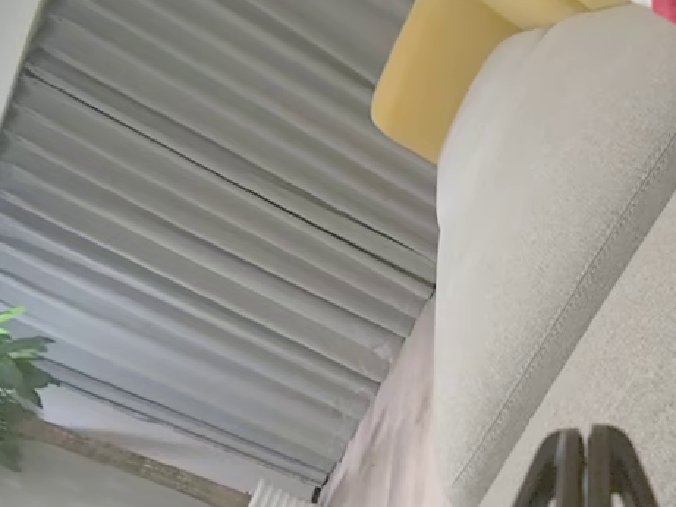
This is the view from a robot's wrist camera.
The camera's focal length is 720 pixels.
Tell me how far into the scene the spot at (343, 201) sits, measured from the camera. Measure in m. A rough figure will do.
Answer: 3.8 meters
Please identify which of the spot at (579, 378) and the spot at (203, 443) is nearest the camera.
Answer: the spot at (579, 378)
Estimate, in the real 3D scene, the distance from the spot at (129, 334) to the spot at (374, 25). Measure in m. A rough figure will do.
Answer: 2.0 meters
Guess how far the spot at (129, 334) is from the lens. Measure in m. A rough figure will do.
Answer: 4.1 meters
What is the distance between the camera and the spot at (374, 25)? Measure in m. A rough figure will do.
Answer: 3.6 meters
Tell me which of the spot at (184, 68) and the spot at (550, 122) is more distant from the lens.
Answer: the spot at (184, 68)
The spot at (343, 201) from the spot at (184, 68), distance? Measure in m. A rough figure will do.
Answer: 0.9 meters
Straight-line distance, the spot at (550, 122) to the spot at (579, 378)? Measure in m. A rough figure will do.
Answer: 0.6 meters
